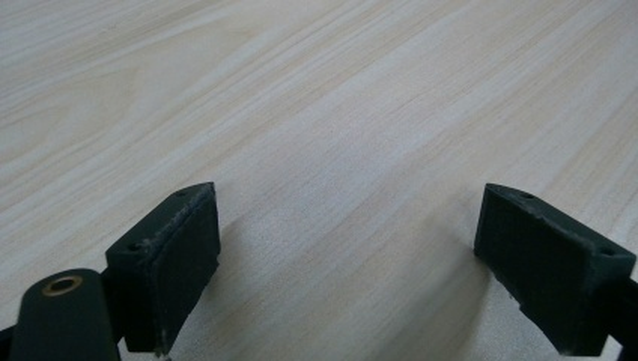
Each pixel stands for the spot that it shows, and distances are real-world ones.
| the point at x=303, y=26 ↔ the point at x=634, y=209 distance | 14.9 centimetres |
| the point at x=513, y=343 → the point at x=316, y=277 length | 6.0 centimetres |
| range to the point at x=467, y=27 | 15.3 centimetres |
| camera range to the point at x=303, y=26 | 15.5 centimetres |
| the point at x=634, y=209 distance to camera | 11.2 centimetres |
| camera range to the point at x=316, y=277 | 10.2 centimetres |
